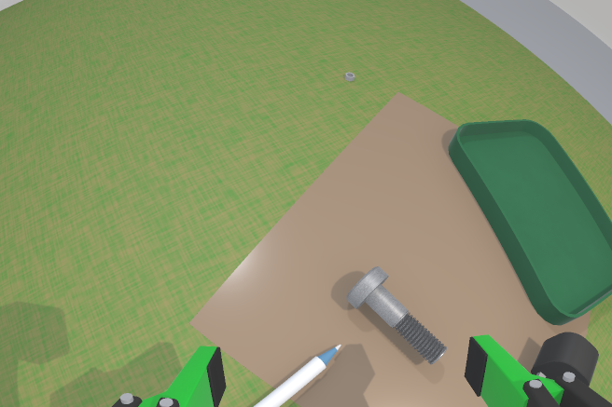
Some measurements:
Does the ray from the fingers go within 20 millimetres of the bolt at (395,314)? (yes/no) no
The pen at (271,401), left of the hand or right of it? left
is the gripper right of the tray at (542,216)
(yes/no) no
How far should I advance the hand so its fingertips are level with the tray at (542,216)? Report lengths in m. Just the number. 0.172
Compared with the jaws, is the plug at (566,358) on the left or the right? right
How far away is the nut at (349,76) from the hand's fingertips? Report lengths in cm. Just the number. 31.2
